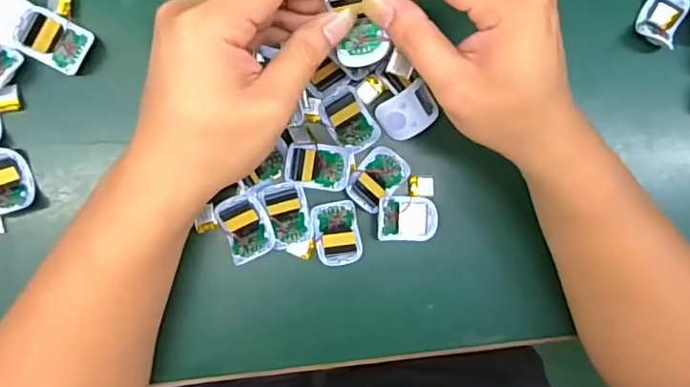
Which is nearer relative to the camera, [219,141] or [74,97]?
[219,141]

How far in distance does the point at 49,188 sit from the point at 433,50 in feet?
0.857

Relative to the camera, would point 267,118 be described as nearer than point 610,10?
Yes

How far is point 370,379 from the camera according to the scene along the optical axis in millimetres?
524

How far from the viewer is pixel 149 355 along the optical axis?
33.7 cm

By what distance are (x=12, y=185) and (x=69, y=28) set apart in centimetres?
10.5

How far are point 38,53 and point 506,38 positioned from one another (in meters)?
0.286

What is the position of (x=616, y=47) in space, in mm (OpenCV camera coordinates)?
(207, -111, 400)

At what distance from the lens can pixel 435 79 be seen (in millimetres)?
276

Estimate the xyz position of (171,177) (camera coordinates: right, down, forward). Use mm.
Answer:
(-84, -8, 269)

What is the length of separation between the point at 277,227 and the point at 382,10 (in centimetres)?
16.0

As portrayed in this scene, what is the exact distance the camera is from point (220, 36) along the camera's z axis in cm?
25.0

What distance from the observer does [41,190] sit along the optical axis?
14.18 inches

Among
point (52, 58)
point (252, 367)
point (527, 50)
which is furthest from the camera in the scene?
point (252, 367)

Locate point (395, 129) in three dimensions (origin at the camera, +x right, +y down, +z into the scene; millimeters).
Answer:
(35, -44, 367)

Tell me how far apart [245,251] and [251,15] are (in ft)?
0.513

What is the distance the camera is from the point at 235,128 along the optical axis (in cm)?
26.4

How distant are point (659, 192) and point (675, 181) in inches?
0.61

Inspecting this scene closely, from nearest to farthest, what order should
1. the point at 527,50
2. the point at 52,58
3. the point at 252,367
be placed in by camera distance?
the point at 527,50
the point at 52,58
the point at 252,367

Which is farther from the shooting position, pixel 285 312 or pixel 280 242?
pixel 285 312

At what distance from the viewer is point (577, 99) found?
0.403 metres

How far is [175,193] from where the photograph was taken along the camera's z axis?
272 mm

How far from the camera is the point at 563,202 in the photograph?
0.311 m
